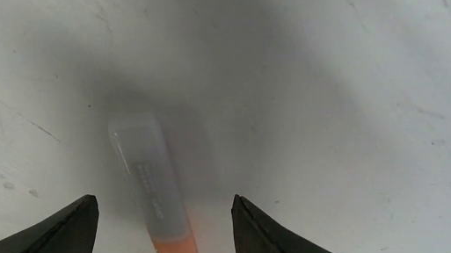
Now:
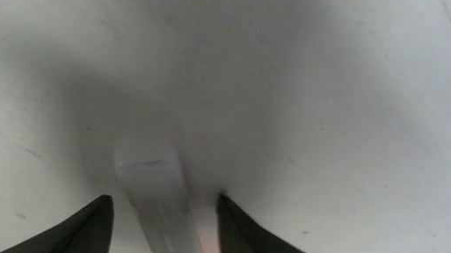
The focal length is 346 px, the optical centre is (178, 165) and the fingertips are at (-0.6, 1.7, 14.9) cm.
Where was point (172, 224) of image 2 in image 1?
[159, 188]
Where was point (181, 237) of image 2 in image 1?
[168, 202]
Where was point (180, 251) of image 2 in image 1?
[168, 217]
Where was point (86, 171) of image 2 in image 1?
[88, 146]
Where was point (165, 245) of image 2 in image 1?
[154, 211]
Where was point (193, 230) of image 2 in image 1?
[180, 198]
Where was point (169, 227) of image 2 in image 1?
[156, 191]
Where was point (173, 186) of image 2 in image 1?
[156, 147]
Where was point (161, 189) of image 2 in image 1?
[146, 150]
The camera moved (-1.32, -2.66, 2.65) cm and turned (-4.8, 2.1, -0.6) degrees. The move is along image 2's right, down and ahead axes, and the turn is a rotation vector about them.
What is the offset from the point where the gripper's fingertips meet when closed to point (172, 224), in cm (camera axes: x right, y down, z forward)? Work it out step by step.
Match in image 1: (159, 188)
Lens distortion: small
Corrected for the turn = (159, 188) rotated by (4.8, -2.1, 0.6) degrees = (146, 159)
Disparity in y = 159 - 224 = -65 px
Pixels from centre = 159 - 165 = -6 px
Depth = (focal length × move down - pixels from centre × move ahead) / disparity = (346 × (-2.66) - (-6) × 2.65) / (-65) = (-920.36 - (-15.9)) / (-65) = -904.46 / (-65) = 13.9 cm
Right of the camera = (x - centre x) × depth / focal length = (172 - 178) × 13.9 / 346 = -0.2 cm
Down from the camera = (y - centre y) × depth / focal length = (224 - 165) × 13.9 / 346 = 2.4 cm
Offset = (right, down, depth) - fingertips = (-0.2, 2.4, 13.9) - (-0.6, 1.7, 14.9) = (0.4, 0.7, -1.0) cm
If I closed now, would that point be between the fingertips? yes
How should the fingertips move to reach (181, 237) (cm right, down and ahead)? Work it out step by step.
Match in image 1: (168, 202)
Lens distortion: small
Corrected for the turn = (168, 202) rotated by (4.8, -2.1, 0.6) degrees = (155, 173)
Disparity in y = 173 - 237 = -64 px
Pixels from centre = 173 - 165 = 8 px
Depth = (focal length × move down - pixels from centre × move ahead) / disparity = (346 × (-2.66) - 8 × 2.65) / (-64) = (-920.36 - 21.2) / (-64) = -941.56 / (-64) = 14.7 cm
Right of the camera = (x - centre x) × depth / focal length = (181 - 178) × 14.7 / 346 = 0.1 cm
Down from the camera = (y - centre y) × depth / focal length = (237 - 165) × 14.7 / 346 = 3.1 cm
Offset = (right, down, depth) - fingertips = (0.1, 3.1, 14.7) - (-0.6, 1.7, 14.9) = (0.7, 1.4, -0.2) cm
If I closed now, would that point be between the fingertips? yes
